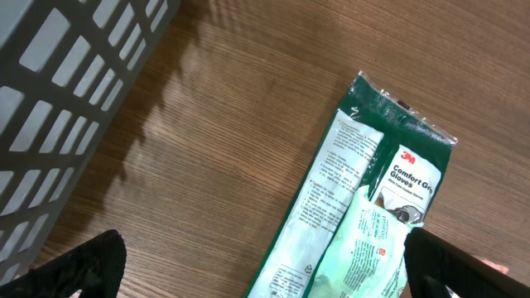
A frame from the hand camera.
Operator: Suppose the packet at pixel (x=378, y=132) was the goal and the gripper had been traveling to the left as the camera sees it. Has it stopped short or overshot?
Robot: overshot
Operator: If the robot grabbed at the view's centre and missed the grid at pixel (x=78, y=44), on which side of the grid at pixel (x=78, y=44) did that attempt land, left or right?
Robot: right
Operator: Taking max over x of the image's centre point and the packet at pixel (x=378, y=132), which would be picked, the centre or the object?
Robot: the object
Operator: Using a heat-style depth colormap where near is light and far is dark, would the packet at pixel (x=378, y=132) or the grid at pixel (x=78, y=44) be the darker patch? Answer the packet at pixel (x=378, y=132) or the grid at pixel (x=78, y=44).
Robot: the packet
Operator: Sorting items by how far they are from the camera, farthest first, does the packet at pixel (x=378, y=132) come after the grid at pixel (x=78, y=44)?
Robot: no
